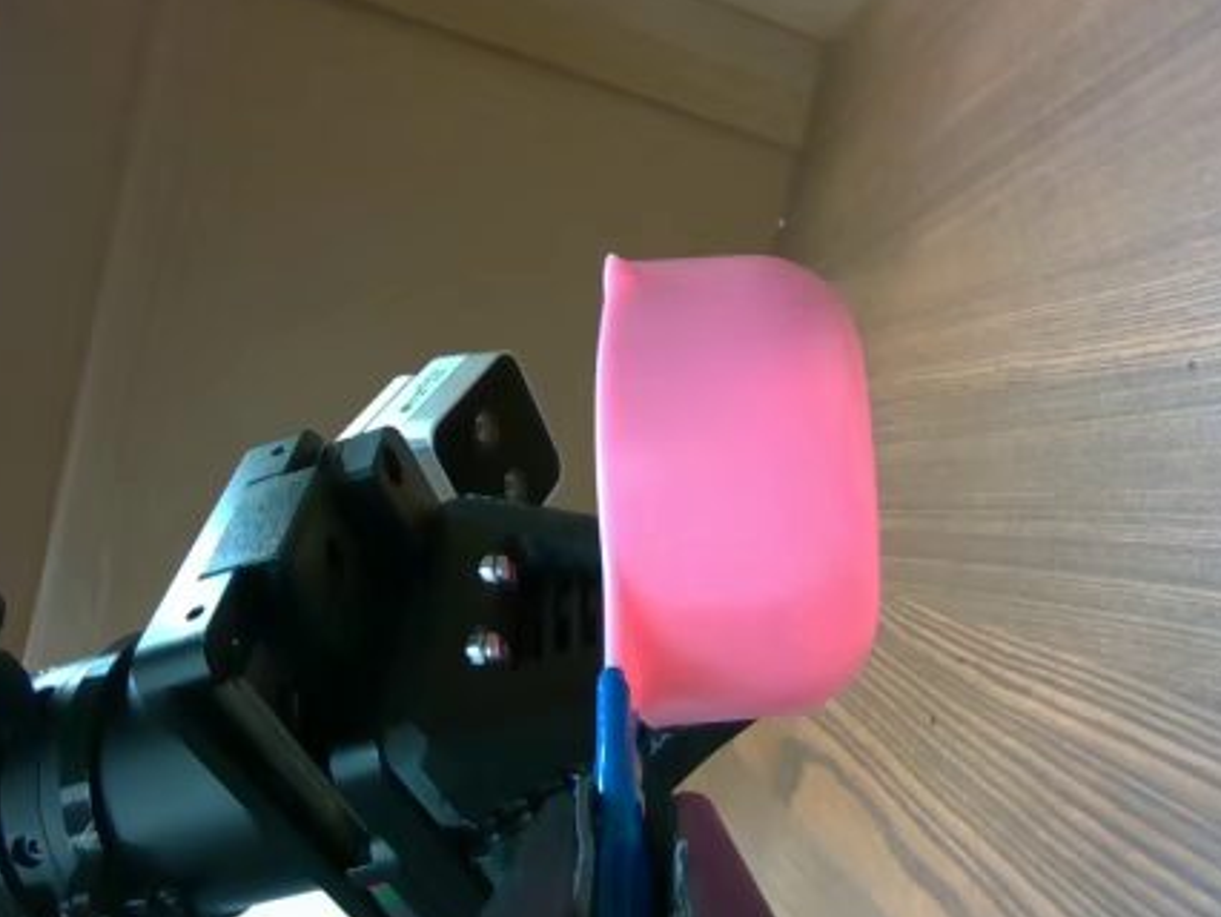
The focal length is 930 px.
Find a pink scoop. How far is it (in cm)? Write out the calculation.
Location: (735, 408)
Edge pixels: (726, 259), (748, 717)
Size in the image = √((748 − 726)² + (717 − 259)²) = 459 px
Physical size ≈ 6.2 cm
Depth = focal length × physical size / size in the image = 930 × 6.2 / 459 = 12.6 cm
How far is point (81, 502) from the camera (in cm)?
81.0
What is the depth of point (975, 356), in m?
0.494
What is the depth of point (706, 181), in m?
0.868
